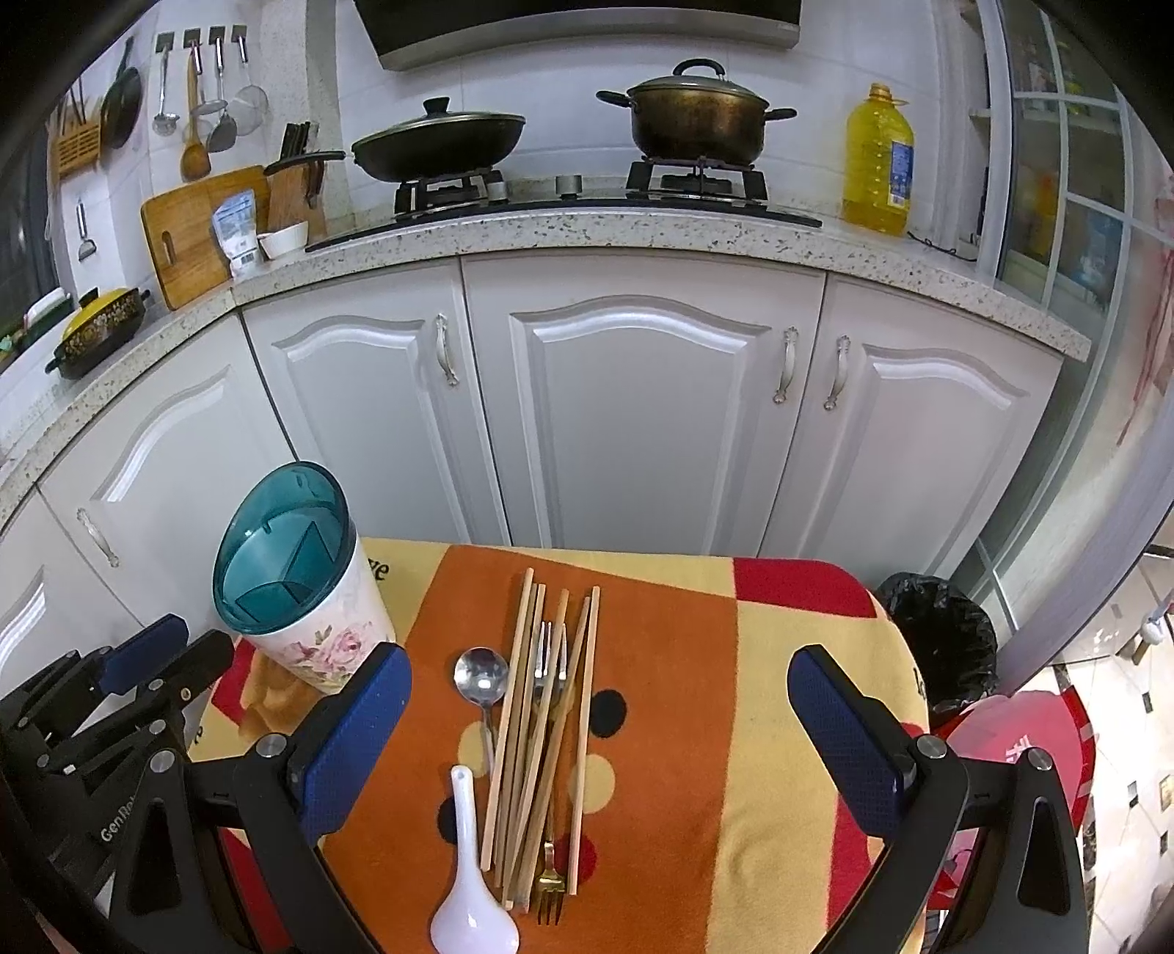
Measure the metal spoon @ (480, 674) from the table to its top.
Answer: 0.02m
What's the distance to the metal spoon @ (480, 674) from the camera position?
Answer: 0.30m
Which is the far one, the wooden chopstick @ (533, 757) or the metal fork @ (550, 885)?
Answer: The wooden chopstick
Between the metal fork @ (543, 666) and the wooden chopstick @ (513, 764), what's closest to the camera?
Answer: The wooden chopstick
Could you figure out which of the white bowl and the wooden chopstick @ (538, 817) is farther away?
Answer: The white bowl
